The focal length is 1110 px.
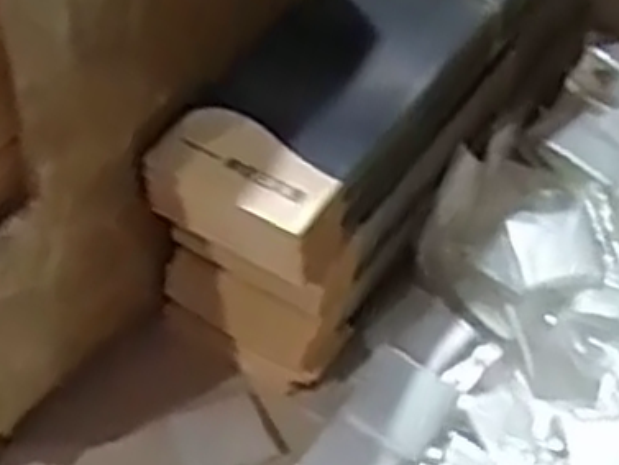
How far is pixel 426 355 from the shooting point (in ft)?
1.64

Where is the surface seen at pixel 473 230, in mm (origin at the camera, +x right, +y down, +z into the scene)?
(81, -1, 552)

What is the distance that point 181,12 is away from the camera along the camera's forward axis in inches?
17.16

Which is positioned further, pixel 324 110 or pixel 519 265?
pixel 519 265

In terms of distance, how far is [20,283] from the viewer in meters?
0.42

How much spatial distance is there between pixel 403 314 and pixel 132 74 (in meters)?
0.17

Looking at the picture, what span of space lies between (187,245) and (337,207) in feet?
0.27

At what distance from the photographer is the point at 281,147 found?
44.4 centimetres

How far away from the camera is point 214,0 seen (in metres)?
0.45

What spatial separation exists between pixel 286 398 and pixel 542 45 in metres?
0.23

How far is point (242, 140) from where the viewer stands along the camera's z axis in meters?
0.45

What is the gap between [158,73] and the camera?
0.44 m

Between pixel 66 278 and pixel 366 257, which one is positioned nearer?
pixel 66 278

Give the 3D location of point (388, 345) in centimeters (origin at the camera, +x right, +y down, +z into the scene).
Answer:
(3.6, 5.1, 50.4)

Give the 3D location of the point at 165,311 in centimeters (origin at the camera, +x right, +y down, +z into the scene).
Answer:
(-6.9, 3.8, 53.1)

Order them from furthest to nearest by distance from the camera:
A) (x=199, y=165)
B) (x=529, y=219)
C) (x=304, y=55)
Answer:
(x=529, y=219)
(x=304, y=55)
(x=199, y=165)

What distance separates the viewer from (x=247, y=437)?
19.53 inches

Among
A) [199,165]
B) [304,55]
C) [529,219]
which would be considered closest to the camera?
[199,165]

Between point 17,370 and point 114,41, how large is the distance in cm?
14.2

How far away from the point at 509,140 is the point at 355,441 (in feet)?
0.60

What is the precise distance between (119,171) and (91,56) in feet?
0.19

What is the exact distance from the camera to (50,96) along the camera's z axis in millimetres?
388
